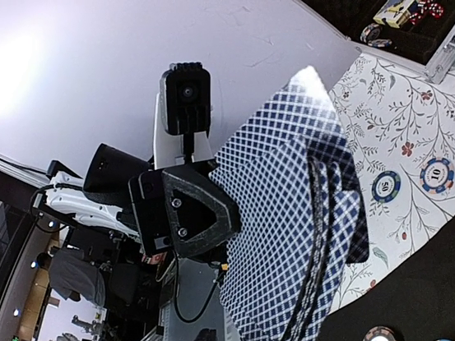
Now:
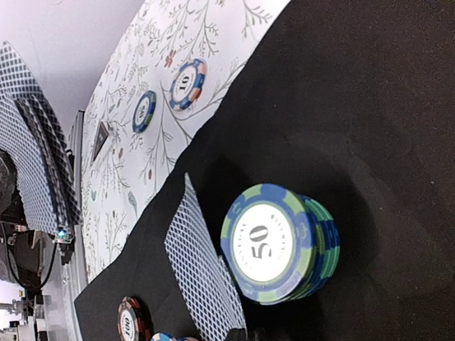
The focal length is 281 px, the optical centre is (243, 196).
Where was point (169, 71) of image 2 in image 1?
[410, 159]
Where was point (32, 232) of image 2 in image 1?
[163, 267]
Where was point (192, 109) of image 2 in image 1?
[446, 194]
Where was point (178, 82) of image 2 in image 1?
[428, 172]
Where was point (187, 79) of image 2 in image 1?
[438, 171]
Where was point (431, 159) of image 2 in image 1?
out of view
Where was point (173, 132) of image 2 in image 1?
[428, 208]
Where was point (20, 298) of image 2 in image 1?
[101, 321]
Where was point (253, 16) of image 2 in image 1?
out of view
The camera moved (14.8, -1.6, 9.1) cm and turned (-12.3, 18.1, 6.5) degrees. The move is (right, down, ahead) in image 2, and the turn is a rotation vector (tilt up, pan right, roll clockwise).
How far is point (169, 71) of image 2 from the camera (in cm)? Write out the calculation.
Match in image 1: (410, 159)
Lens distortion: too large to triangulate
Estimated depth ≈ 21.1 cm
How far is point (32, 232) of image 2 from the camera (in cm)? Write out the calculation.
Match in image 1: (163, 267)
Lens distortion: too large to triangulate
Estimated depth ≈ 69.9 cm
